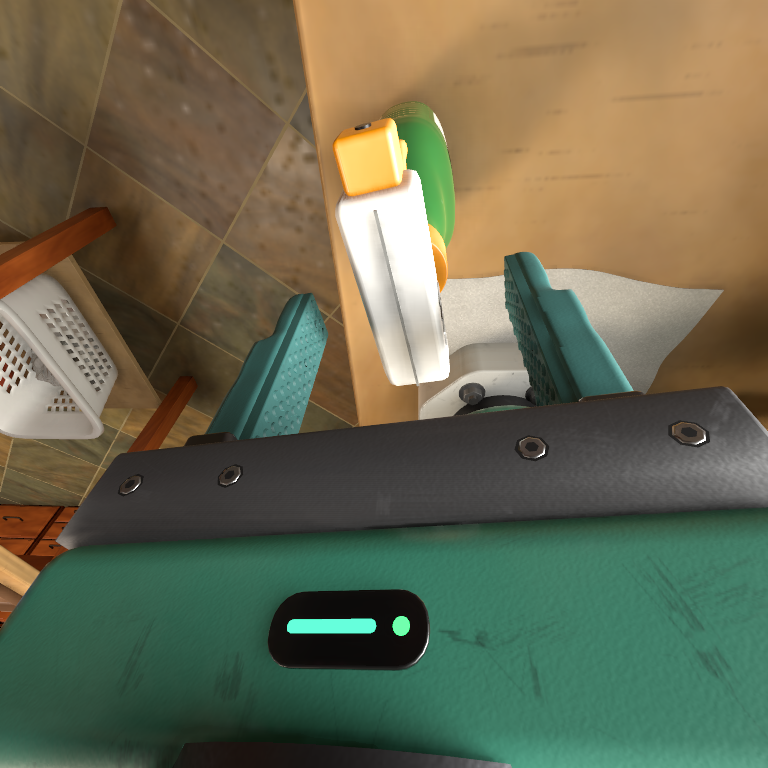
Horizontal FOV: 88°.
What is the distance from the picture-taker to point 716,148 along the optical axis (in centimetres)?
27.8

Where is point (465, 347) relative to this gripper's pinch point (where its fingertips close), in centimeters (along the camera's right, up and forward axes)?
(7.4, 0.5, 25.2)

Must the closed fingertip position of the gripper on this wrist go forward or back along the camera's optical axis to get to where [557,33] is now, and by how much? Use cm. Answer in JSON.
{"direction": "forward", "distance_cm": 9.5}

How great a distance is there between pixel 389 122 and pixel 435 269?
0.178ft

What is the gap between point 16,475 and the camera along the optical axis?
233.4 centimetres

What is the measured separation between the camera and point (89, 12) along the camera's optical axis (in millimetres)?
932

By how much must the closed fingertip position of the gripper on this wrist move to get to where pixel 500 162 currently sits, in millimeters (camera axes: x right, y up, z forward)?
(78, 133, 144)

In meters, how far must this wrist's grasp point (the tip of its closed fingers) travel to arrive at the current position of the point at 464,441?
0.096

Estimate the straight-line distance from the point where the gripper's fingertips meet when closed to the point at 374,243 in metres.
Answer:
0.040

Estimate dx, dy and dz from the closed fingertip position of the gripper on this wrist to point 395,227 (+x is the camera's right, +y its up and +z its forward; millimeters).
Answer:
(-6, 10, -41)

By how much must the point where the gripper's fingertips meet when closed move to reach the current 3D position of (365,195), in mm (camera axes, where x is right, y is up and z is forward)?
(-14, 18, -43)

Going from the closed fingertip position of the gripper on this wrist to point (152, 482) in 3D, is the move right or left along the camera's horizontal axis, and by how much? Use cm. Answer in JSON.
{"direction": "left", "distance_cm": 5.2}

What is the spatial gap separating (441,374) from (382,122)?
0.081 metres

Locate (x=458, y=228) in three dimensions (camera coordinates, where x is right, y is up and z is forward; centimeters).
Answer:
(6.2, 13.0, 32.7)

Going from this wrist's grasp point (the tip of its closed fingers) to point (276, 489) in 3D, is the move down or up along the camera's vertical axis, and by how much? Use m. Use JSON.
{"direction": "down", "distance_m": 0.050}

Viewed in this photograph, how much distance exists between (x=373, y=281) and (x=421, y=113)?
0.168 meters

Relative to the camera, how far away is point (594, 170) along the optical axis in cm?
29.2

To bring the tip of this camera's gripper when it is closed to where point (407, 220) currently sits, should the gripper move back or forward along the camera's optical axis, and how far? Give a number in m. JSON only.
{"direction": "back", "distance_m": 0.042}

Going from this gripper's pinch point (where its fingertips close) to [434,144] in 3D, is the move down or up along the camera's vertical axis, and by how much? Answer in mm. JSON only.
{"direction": "up", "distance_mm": 95}

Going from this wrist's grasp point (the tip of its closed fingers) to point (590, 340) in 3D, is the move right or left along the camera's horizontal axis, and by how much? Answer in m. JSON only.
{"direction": "right", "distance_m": 0.039}
